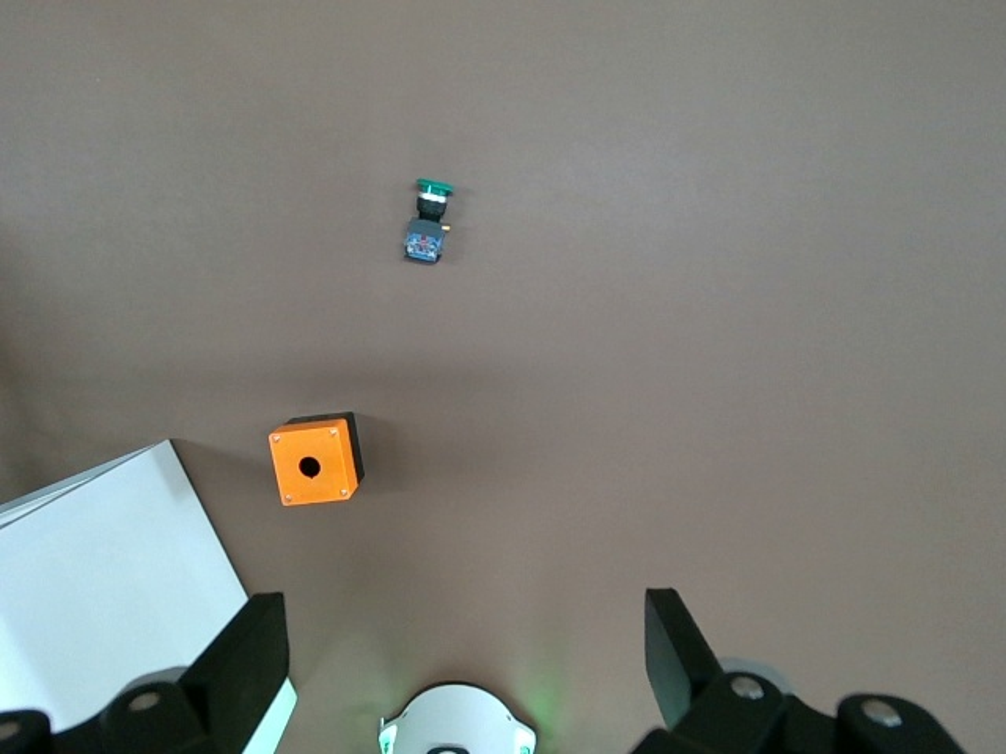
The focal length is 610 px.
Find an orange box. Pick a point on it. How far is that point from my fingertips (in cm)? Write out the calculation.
Where the fingertips would meet: pixel (466, 600), depth ≈ 16.4 cm
Orange box: pixel (316, 448), depth ≈ 60.7 cm
Forward = object depth − fingertip depth = 60.7 − 16.4 = 44.3 cm
Right of the fingertips ≈ -17.9 cm
Down from the fingertips ≈ 0.9 cm
Total distance = √(forward² + right² + down²) = √(44.3² + (-17.9)² + 0.9²) = 47.8 cm
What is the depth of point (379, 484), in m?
0.68
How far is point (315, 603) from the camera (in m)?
0.71
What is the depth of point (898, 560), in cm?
68.7
